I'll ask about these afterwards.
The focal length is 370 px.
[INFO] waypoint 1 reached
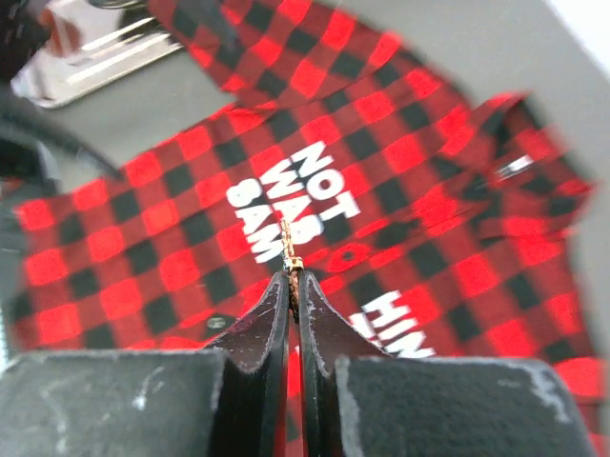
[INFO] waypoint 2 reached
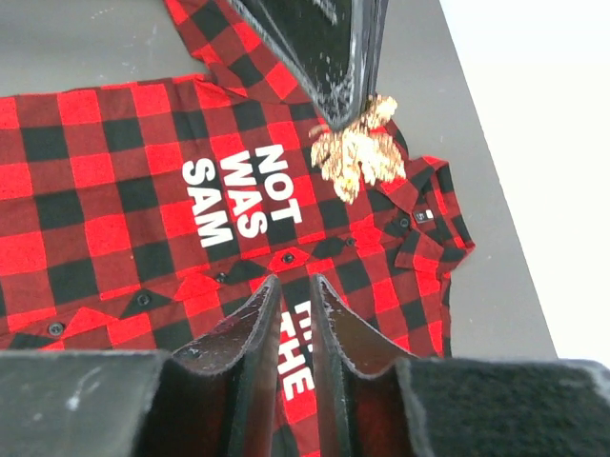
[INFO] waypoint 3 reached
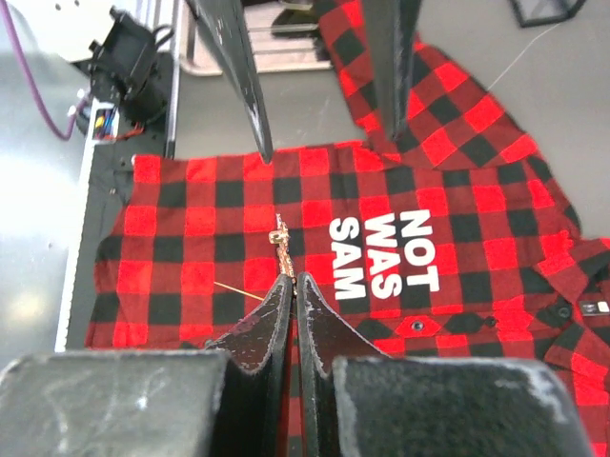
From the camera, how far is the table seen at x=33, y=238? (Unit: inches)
19 in
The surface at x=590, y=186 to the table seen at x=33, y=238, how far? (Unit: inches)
29 in
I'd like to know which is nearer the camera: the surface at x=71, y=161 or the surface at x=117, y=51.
The surface at x=117, y=51
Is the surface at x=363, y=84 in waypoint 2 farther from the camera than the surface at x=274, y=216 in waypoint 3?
No
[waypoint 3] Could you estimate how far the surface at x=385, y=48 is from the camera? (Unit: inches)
6 in
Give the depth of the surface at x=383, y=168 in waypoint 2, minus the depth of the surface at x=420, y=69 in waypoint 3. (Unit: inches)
-16 in
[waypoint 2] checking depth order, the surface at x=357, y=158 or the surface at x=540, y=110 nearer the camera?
The surface at x=357, y=158
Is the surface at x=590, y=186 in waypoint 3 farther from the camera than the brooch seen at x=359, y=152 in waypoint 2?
Yes
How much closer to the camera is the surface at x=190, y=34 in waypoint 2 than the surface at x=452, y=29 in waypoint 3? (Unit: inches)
4 in
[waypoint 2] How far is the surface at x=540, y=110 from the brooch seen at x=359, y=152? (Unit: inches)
22 in
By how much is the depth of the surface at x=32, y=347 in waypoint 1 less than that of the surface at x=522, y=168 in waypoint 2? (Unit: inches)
6 in
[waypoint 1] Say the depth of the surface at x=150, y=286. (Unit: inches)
18 in
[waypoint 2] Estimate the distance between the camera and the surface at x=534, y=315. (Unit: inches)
23 in
